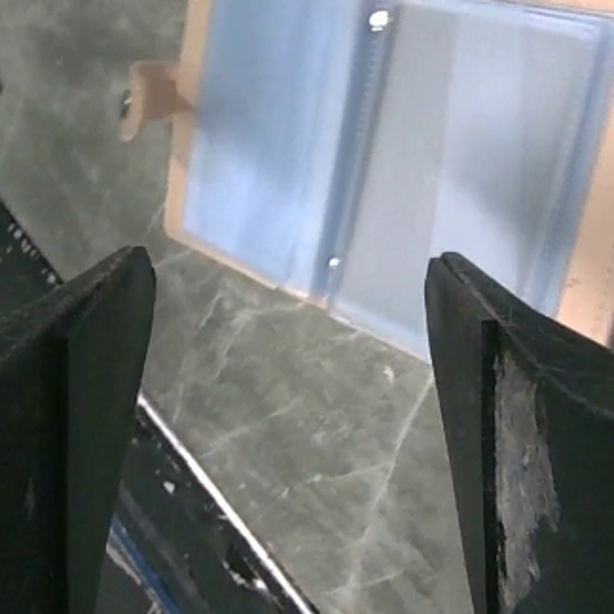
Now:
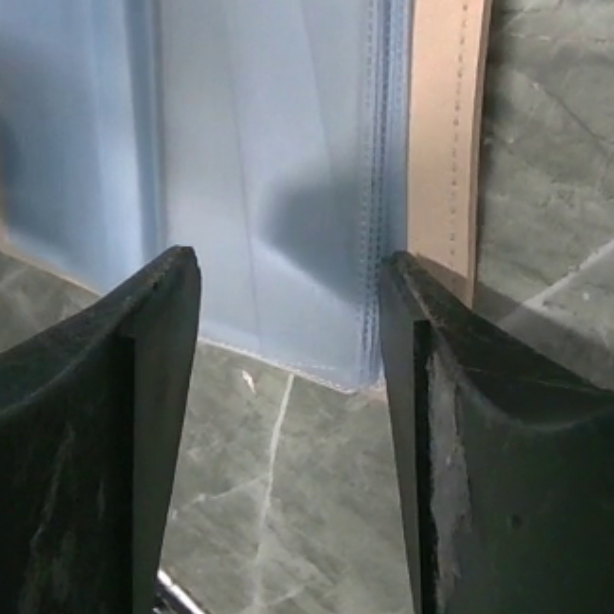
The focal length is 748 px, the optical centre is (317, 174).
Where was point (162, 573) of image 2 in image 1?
[257, 548]
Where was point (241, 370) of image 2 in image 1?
[384, 365]
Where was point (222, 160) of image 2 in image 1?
[415, 180]
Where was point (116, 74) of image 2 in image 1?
[328, 98]
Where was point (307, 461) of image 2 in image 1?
[433, 453]
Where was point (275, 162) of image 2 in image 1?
[465, 187]
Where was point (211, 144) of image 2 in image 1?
[407, 166]
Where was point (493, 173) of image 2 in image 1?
out of view
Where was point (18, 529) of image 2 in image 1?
on the gripper
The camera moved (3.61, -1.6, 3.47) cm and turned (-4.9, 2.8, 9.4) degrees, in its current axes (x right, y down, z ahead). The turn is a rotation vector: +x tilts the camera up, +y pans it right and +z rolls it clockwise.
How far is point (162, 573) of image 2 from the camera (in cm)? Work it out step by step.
In image 1: (257, 548)
Lens distortion: small
Corrected for the turn = (257, 548) rotated by (4.9, -2.8, -9.4) degrees = (278, 480)
Parallax in x = 278 - 162 = 116 px
Pixels from centre = 278 - 317 = -39 px
Depth = (focal length * move right - pixels from centre * move ahead) / parallax = (748 * 3.61 - (-39) * 3.47) / 116 = (2700.28 - (-135.33)) / 116 = 2835.61 / 116 = 24.4 cm
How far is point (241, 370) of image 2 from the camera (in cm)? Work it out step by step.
In image 1: (384, 365)
Lens distortion: small
Corrected for the turn = (384, 365) rotated by (4.9, -2.8, -9.4) degrees = (371, 288)
Parallax in x = 371 - 241 = 130 px
Pixels from centre = 371 - 317 = 54 px
Depth = (focal length * move right - pixels from centre * move ahead) / parallax = (748 * 3.61 - 54 * 3.47) / 130 = (2700.28 - 187.38) / 130 = 2512.9 / 130 = 19.3 cm
